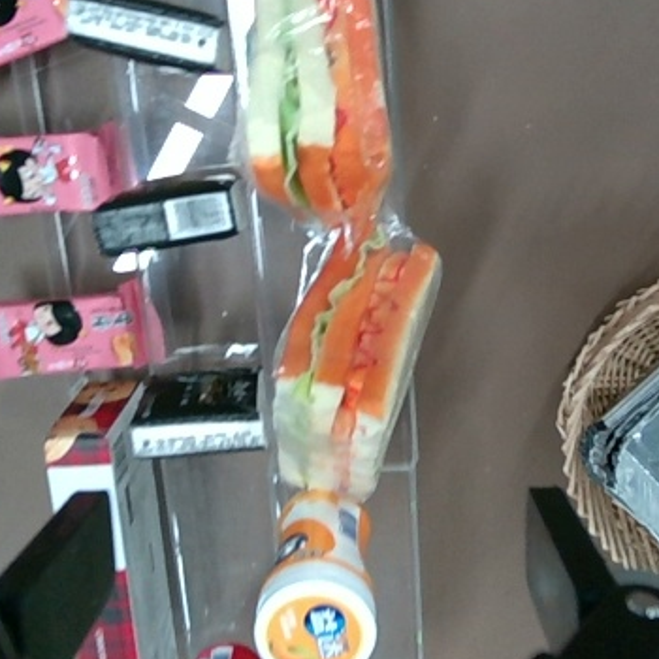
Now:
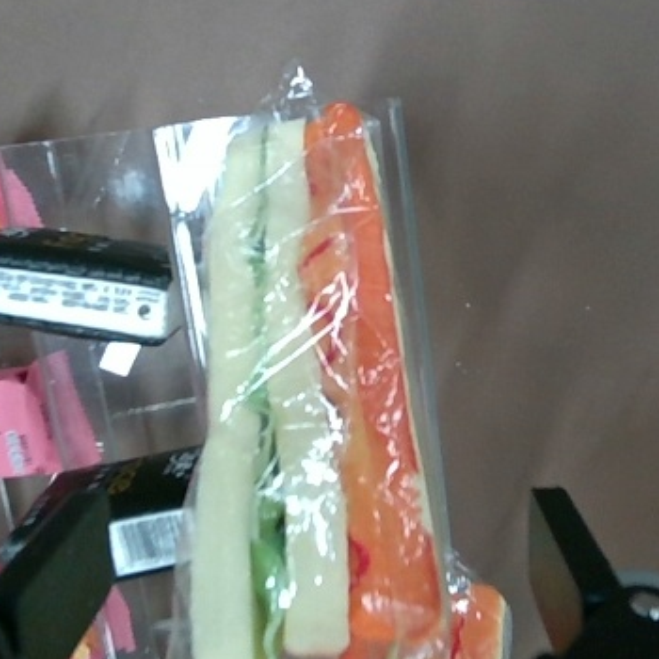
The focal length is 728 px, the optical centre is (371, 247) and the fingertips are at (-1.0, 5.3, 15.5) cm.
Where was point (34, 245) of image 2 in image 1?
out of view
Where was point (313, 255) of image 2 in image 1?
out of view
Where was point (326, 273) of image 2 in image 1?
out of view
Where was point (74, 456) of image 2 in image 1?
[130, 187]
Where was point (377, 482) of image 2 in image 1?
[354, 80]
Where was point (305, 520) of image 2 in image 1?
[312, 92]
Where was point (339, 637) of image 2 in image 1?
[328, 142]
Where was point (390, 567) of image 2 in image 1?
[359, 120]
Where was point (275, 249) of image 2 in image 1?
out of view
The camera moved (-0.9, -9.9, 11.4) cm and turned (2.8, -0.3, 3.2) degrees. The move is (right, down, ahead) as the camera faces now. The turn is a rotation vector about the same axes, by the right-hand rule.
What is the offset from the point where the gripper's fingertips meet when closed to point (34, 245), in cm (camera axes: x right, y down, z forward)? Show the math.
Same point in image 1: out of view, so can't triangulate
Depth by eye ≈ 24.5 cm
Right of the camera = (x − centre x) × depth / focal length = (34 − 371) × 24.5 / 728 = -11.3 cm
Down from the camera = (y − centre y) × depth / focal length = (245 − 247) × 24.5 / 728 = -0.1 cm
From the fingertips = (right, down, depth) − fingertips = (-11.3, -0.1, 24.5) − (-1.0, 5.3, 15.5) = (-10.3, -5.4, 9.0) cm
Between the fingers? no
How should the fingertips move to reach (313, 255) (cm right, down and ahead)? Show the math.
Same point in image 1: out of view, so can't triangulate
Depth by eye ≈ 18.6 cm
Right of the camera = (x − centre x) × depth / focal length = (313 − 371) × 18.6 / 728 = -1.5 cm
Down from the camera = (y − centre y) × depth / focal length = (255 − 247) × 18.6 / 728 = 0.2 cm
From the fingertips = (right, down, depth) − fingertips = (-1.5, 0.2, 18.6) − (-1.0, 5.3, 15.5) = (-0.5, -5.1, 3.1) cm
Between the fingers? no
